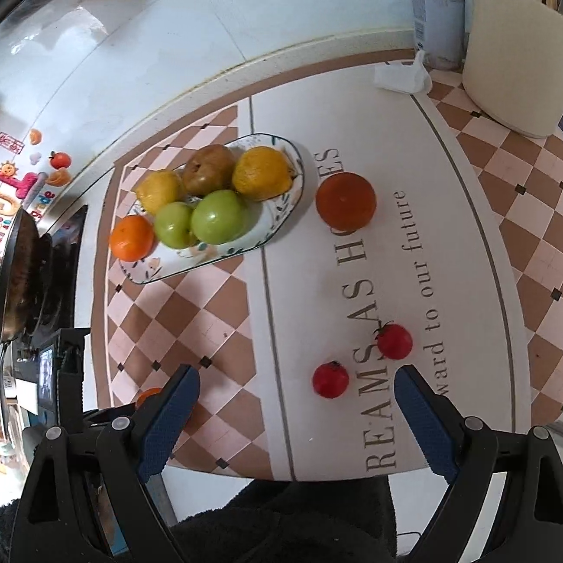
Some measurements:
Prompt: Can you tell whether the small red fruit at (330, 378) is broader than 6.8 cm? Answer yes or no.
Response: no

Prompt: How far from the small red fruit at (330, 378) is the brown pear at (207, 173) (cm)?
Response: ~23 cm

Prompt: Where along the depth axis is the oval plate at (164, 263), counting from the camera (cm)?
Response: ~31 cm

Prompt: Need depth of the darker orange fruit at (133, 233) from the camera. Use cm.
Response: ~28 cm

Prompt: How much distance separates the camera from the brown pear at (207, 173) (cm)?
Response: ~25 cm

Prompt: Tell me how far it is between the oval plate at (164, 263) and the darker orange fruit at (133, 233). Use cm.
Response: ~6 cm

